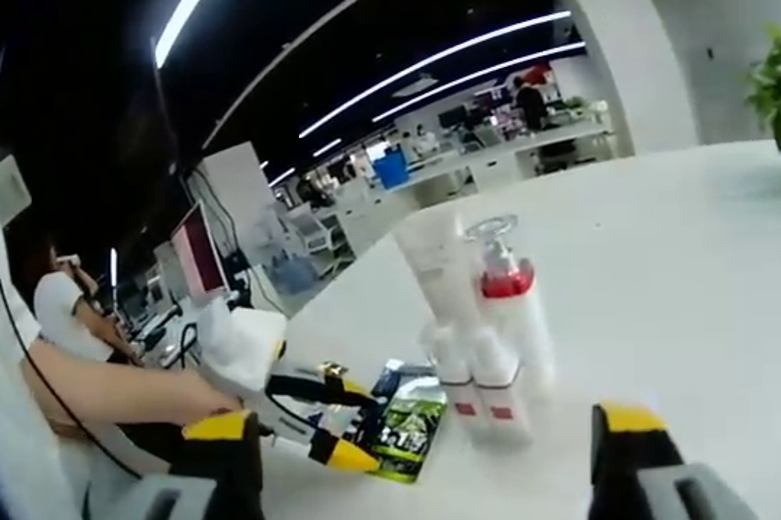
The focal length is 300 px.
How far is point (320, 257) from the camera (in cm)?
356.6
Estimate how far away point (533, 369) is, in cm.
23.3
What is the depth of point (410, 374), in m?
0.358
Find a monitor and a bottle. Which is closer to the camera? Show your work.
Monitor: at (192, 241), depth ~ 63.0 cm
Bottle: at (508, 286), depth ~ 20.9 cm
Compare the depths: 20.9 < 63.0
Closer: bottle
